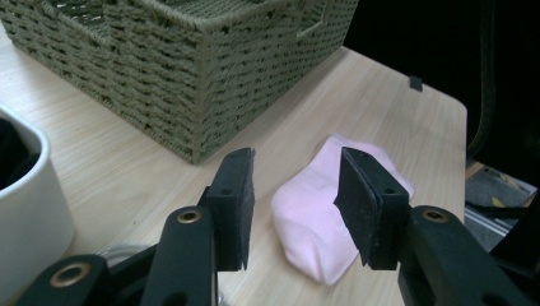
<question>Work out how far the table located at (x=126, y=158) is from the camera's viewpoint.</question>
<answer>I'd say 22.4 cm.</answer>
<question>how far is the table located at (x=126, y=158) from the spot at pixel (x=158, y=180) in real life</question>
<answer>Around 3.4 cm.</answer>
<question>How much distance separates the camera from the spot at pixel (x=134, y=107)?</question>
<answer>Roughly 23.3 cm from the viewpoint.</answer>
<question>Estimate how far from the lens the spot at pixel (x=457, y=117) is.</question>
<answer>The camera is 40.6 cm from the spot at pixel (x=457, y=117).</answer>
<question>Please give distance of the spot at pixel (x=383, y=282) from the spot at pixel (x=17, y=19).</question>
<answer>I'd say 39.0 cm.</answer>
